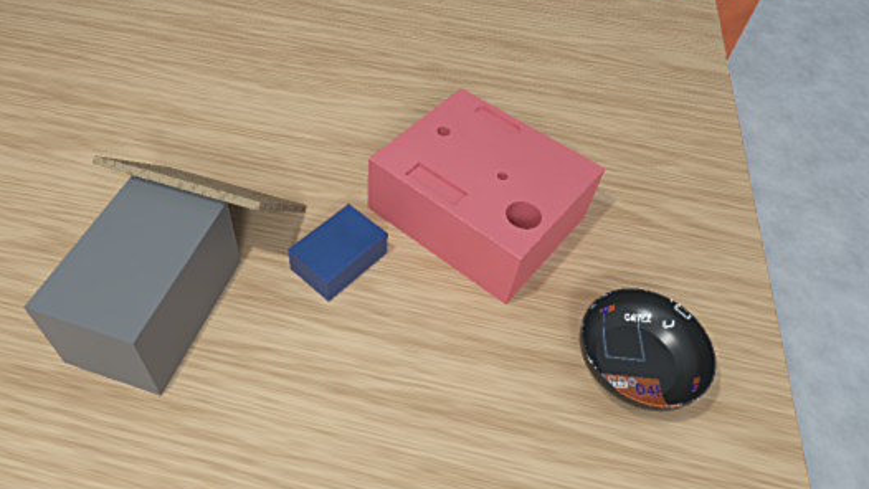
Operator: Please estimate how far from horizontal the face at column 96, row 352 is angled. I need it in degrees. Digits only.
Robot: 90
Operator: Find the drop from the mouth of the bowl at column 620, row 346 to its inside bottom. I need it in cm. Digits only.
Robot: 2.2
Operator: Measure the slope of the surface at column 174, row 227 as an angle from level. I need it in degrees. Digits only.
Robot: 0
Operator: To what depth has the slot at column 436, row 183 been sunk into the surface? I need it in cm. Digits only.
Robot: 0.4
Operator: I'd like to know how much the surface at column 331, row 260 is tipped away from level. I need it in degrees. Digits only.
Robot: 0
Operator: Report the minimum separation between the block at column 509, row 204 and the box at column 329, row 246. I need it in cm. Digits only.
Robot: 2.2
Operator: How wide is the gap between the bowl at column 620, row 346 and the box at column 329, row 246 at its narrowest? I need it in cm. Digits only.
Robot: 14.2
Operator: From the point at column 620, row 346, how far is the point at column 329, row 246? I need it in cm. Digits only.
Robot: 20.5
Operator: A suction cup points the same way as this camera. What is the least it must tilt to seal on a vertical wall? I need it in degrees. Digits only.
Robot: 52
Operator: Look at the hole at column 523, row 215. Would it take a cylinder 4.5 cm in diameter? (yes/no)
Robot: no
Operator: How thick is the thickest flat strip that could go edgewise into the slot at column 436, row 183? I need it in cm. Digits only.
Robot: 1.6
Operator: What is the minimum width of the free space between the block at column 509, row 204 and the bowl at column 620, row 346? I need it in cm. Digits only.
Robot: 4.7
